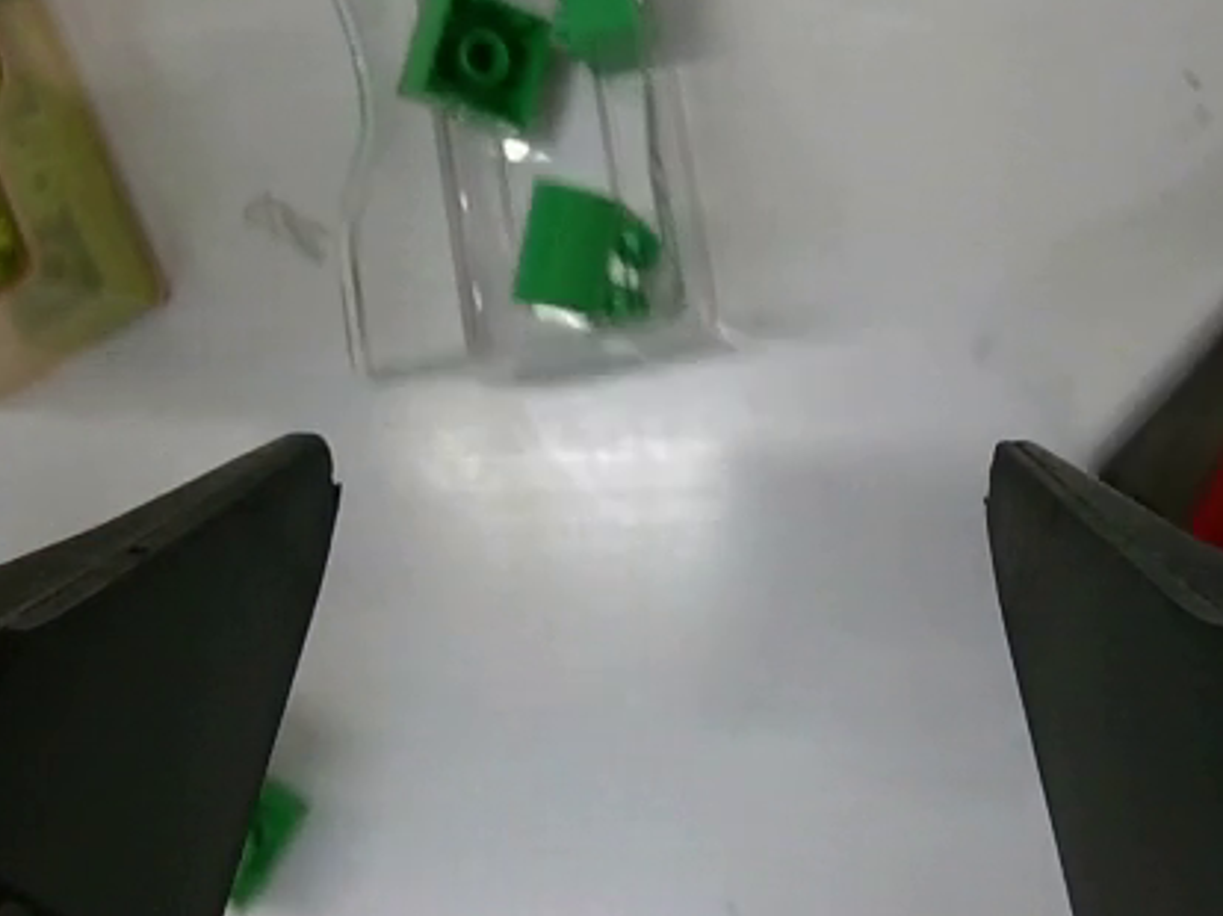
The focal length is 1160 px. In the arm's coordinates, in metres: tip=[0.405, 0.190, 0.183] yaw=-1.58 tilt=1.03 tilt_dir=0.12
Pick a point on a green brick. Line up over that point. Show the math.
Green brick: pixel (480, 60)
Going straight down, the gripper lands at: (811, 478)
Error right in the image ≈ -0.088 m
Error up in the image ≈ 0.114 m
Image right, in the arm's axes = (cos(yaw), sin(yaw)) = (cos(-1.58), sin(-1.58)) = (-0.009, -1.000)
Image up, in the arm's axes = (-sin(yaw), cos(yaw)) = (1.000, -0.009)
Move = error right × image right + error up × image up = -0.088 × (-0.009, -1.000) + 0.114 × (1.000, -0.009) = (0.115, 0.087) m
New position = tip + move = (0.405, 0.190) + (0.115, 0.087) = (0.520, 0.277) m
Length of the move = √(0.115² + 0.087²) = 0.144 m
Lined up before the move (within 0.02 m)? 0.144 ≥ 0.02, so no
